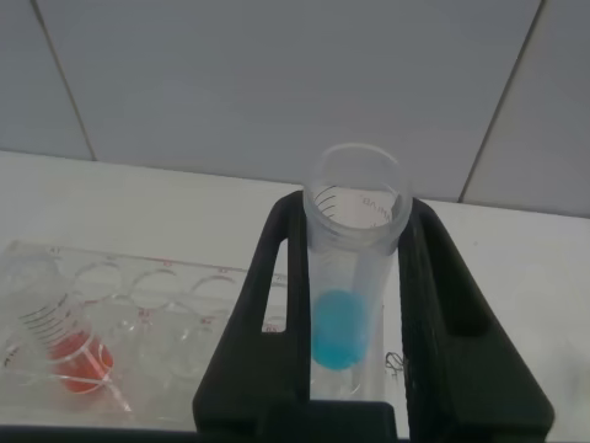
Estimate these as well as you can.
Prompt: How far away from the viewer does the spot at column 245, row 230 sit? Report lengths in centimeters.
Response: 37.9 centimeters.

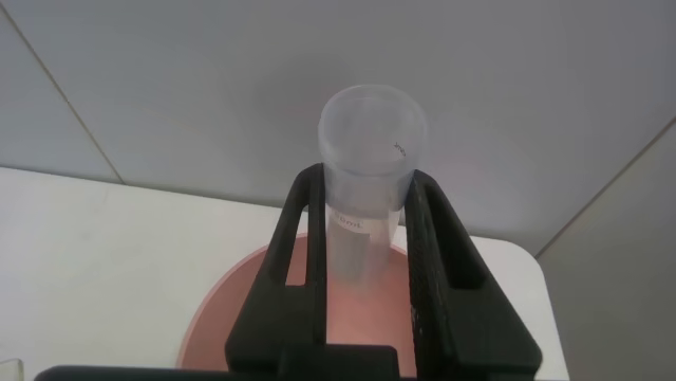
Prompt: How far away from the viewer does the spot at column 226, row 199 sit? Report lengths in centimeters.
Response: 32.0 centimeters.

